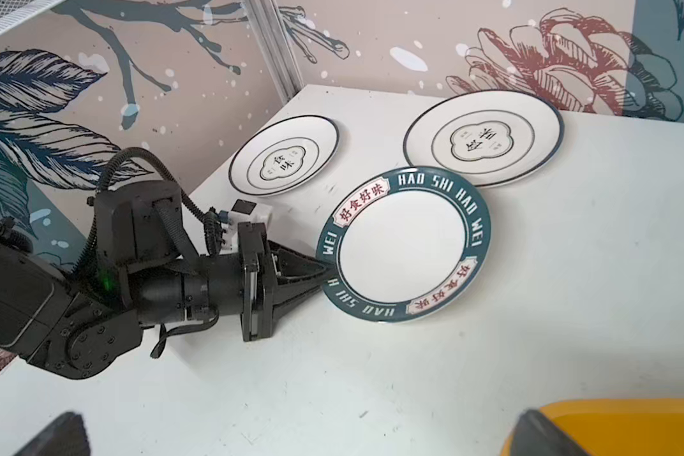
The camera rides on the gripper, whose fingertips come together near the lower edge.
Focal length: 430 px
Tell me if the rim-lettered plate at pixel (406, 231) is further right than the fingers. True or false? true
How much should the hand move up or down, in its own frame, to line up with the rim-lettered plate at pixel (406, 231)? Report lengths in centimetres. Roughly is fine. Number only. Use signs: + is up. -16
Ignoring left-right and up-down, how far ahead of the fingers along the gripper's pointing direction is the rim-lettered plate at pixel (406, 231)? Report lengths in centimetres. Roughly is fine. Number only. 34
